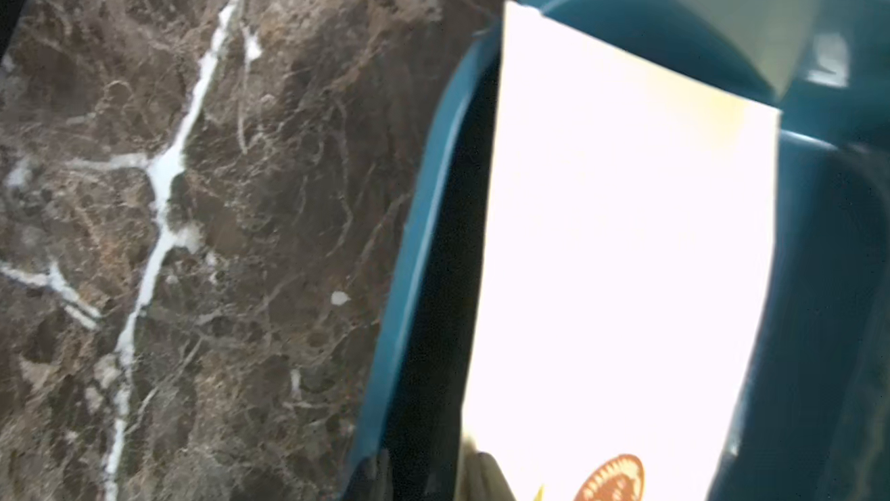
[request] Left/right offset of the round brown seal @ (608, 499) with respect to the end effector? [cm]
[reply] Right 5.1 cm
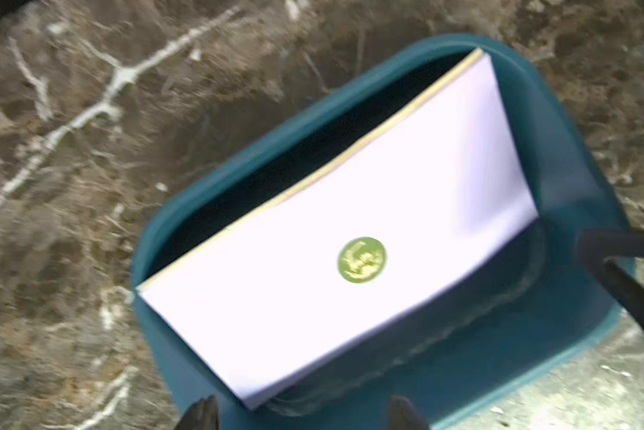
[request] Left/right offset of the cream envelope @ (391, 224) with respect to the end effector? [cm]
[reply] Right 5.5 cm
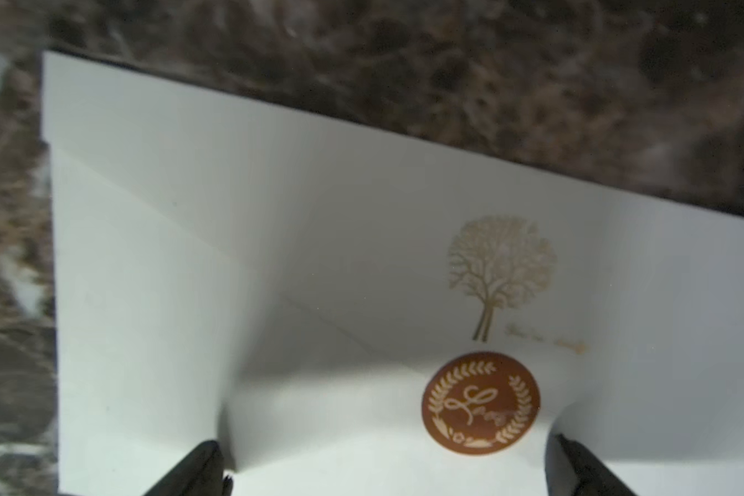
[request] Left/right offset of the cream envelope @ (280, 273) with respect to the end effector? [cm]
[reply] Left 2.5 cm
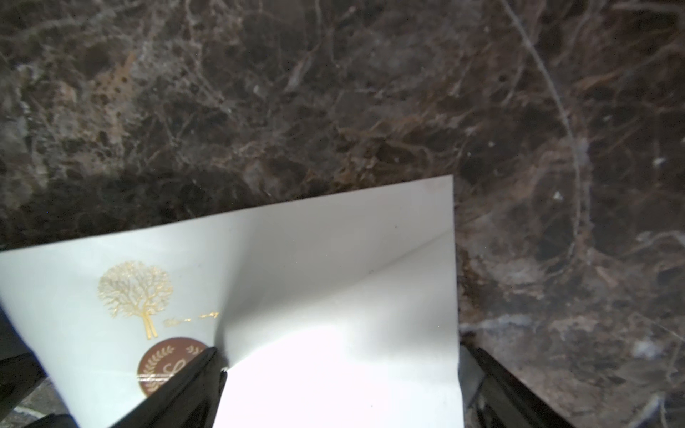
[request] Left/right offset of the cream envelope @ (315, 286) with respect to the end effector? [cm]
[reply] Left 1.0 cm
